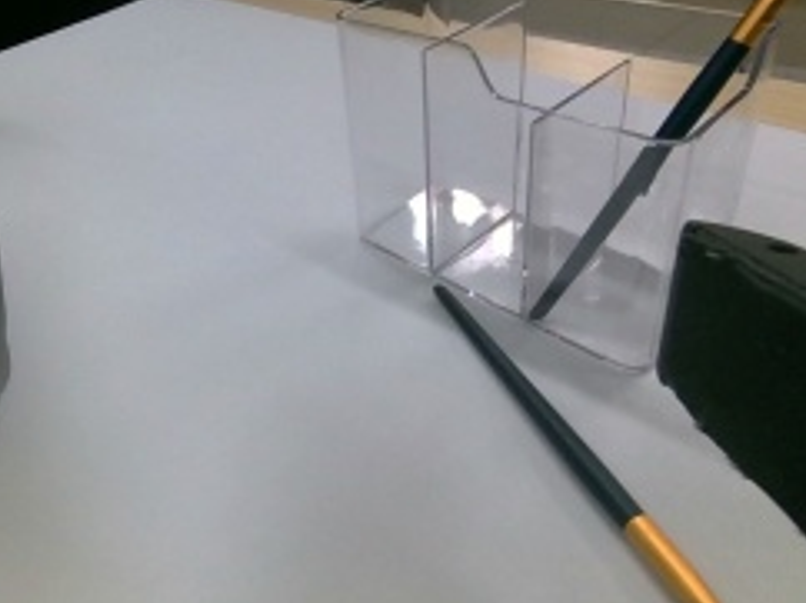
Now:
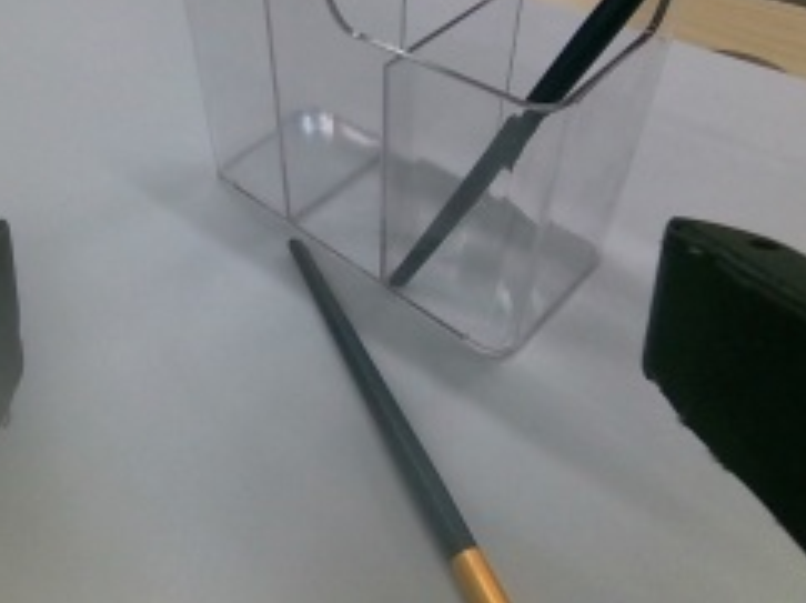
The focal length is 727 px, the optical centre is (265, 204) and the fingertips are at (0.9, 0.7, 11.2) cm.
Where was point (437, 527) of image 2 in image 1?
[605, 500]
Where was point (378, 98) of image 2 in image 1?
[523, 153]
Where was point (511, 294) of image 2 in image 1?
[645, 314]
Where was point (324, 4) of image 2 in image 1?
[479, 79]
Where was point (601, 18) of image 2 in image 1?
[706, 78]
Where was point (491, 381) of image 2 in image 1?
[633, 393]
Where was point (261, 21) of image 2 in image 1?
[418, 99]
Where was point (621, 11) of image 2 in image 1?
[722, 73]
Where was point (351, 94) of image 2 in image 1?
[496, 155]
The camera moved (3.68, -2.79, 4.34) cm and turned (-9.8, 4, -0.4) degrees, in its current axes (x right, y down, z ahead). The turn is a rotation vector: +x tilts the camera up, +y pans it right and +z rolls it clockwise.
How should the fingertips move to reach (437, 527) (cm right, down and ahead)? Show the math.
Same point in image 1: (605, 500)
Lens distortion: small
With the camera's turn undone = (605, 500) rotated by (9.8, -4, 0.4) degrees = (528, 359)
Parallax in y = 359 − 527 = -168 px
Pixels from centre = 359 − 204 = 155 px
Depth = (focal length × move down − pixels from centre × move ahead) ÷ parallax = (727 × (-2.79) − 155 × 4.34) ÷ (-168) = (-2028.33 − 672.7) ÷ (-168) = -2701.03 ÷ (-168) = 16.1 cm
Right of the camera = (x − centre x) × depth ÷ focal length = (437 − 265) × 16.1 ÷ 727 = 3.8 cm
Down from the camera = (y − centre y) × depth ÷ focal length = (527 − 204) × 16.1 ÷ 727 = 7.2 cm
Offset = (right, down, depth) − fingertips = (3.8, 7.2, 16.1) − (0.9, 0.7, 11.2) = (2.9, 6.5, 4.9) cm
Would closing now pinch that exact spot? no
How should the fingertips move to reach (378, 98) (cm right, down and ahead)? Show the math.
Same point in image 1: (523, 153)
Lens distortion: small
With the camera's turn undone = (523, 153) rotated by (9.8, -4, 0.4) degrees = (474, 29)
Parallax in x = 474 − 378 = 96 px
Pixels from centre = 474 − 265 = 209 px
Depth = (focal length × move right − pixels from centre × move ahead) ÷ parallax = (727 × 3.68 − 209 × 4.34) ÷ 96 = (2675.36 − 907.06) ÷ 96 = 1768.3 ÷ 96 = 18.4 cm
Right of the camera = (x − centre x) × depth ÷ focal length = (378 − 265) × 18.4 ÷ 727 = 2.9 cm
Down from the camera = (y − centre y) × depth ÷ focal length = (98 − 204) × 18.4 ÷ 727 = -2.7 cm
Offset = (right, down, depth) − fingertips = (2.9, -2.7, 18.4) − (0.9, 0.7, 11.2) = (2.0, -3.4, 7.2) cm
Would closing now pinch that exact spot? no
